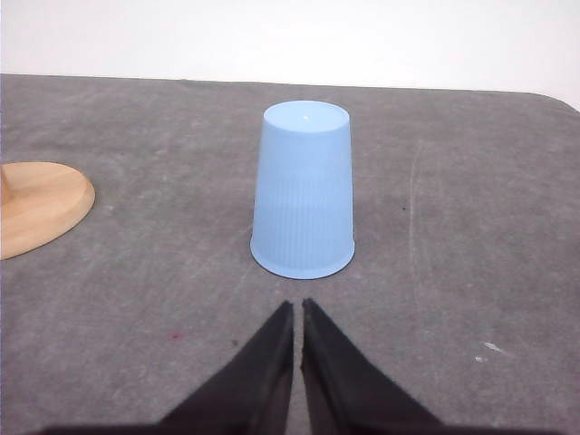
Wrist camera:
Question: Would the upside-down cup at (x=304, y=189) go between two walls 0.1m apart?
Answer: yes

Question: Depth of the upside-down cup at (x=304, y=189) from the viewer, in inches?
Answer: 10.3in

